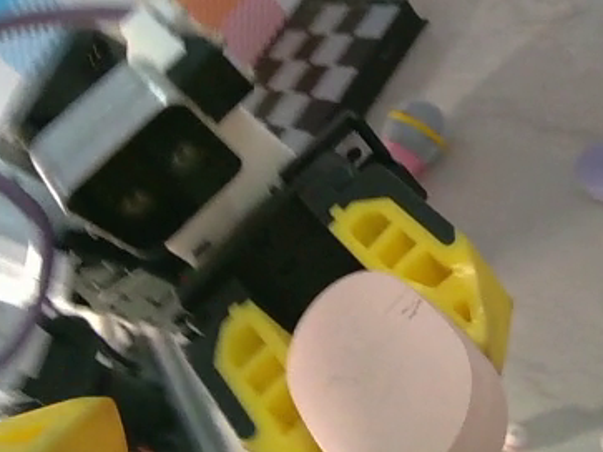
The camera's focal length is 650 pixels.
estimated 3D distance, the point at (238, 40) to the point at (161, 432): 471 mm
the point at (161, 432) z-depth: 582 mm
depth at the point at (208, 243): 224 mm
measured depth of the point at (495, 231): 475 mm
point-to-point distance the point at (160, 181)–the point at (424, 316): 81 mm
